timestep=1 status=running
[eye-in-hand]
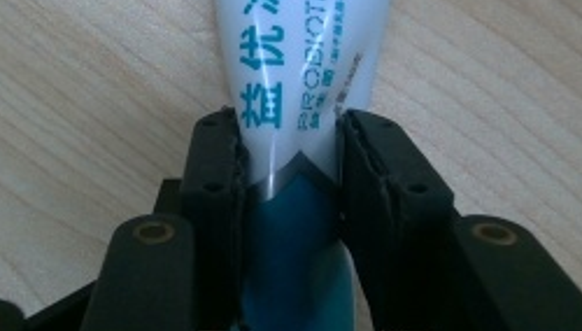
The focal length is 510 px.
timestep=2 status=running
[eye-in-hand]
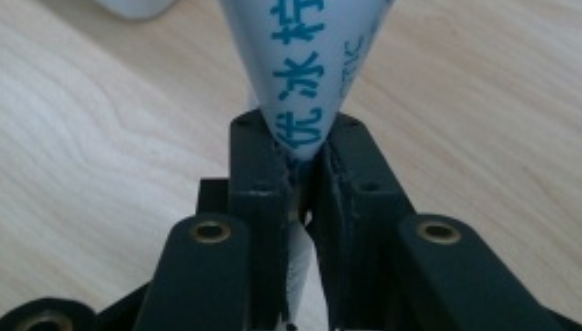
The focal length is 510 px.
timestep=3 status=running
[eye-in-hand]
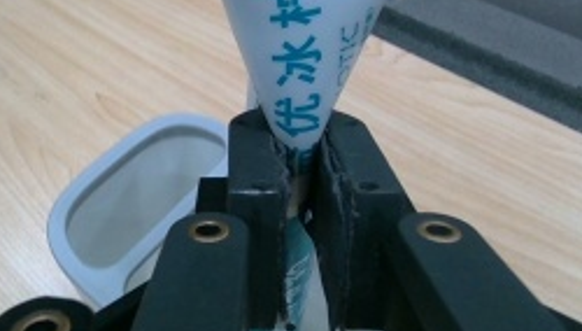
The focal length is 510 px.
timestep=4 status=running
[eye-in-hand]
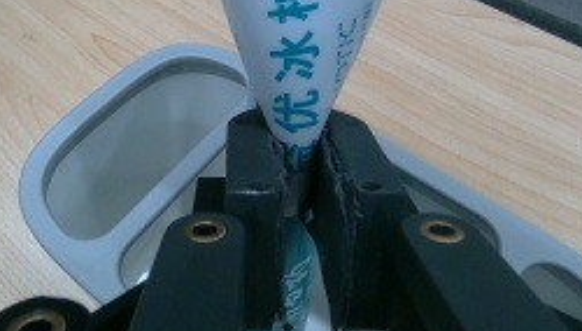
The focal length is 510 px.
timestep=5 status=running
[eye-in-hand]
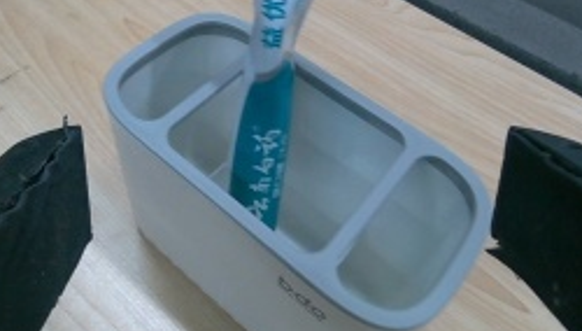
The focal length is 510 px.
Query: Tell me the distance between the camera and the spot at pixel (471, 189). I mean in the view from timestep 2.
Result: approximately 0.278 m
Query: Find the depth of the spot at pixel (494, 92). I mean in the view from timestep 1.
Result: approximately 0.121 m
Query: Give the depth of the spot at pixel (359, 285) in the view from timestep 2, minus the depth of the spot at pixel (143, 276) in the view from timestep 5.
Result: -0.185 m
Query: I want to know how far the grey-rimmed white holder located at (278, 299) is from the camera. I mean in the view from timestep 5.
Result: approximately 0.196 m
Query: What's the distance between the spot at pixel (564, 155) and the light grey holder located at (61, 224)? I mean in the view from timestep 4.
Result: approximately 0.263 m
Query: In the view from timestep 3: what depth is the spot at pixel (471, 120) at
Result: approximately 0.367 m
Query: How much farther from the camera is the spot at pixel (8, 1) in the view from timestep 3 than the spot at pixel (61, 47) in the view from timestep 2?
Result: 0.126 m
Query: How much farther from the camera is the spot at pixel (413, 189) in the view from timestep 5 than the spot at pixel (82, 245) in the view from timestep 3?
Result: 0.041 m
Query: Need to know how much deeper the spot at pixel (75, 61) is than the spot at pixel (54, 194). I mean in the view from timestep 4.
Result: approximately 0.154 m
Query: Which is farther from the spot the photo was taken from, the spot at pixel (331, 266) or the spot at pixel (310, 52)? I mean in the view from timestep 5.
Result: the spot at pixel (310, 52)
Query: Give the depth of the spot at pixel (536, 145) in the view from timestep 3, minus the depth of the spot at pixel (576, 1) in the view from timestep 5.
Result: -1.131 m
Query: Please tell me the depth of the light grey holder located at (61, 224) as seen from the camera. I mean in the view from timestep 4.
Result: approximately 0.122 m
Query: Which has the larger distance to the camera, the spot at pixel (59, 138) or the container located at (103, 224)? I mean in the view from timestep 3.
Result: the spot at pixel (59, 138)
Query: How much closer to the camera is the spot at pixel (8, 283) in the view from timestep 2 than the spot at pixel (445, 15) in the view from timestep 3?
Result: 1.183 m
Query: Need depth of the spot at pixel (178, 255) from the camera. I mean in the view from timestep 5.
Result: approximately 0.253 m
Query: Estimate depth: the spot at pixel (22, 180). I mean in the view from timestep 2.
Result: approximately 0.238 m
